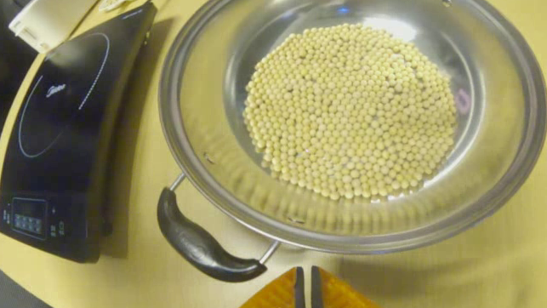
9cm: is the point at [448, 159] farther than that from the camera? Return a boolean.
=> True
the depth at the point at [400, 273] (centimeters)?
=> 16.9
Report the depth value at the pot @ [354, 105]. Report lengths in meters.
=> 0.211
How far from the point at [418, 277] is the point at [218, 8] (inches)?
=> 11.9
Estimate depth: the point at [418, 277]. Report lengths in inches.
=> 6.5
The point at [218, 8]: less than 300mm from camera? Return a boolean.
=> True
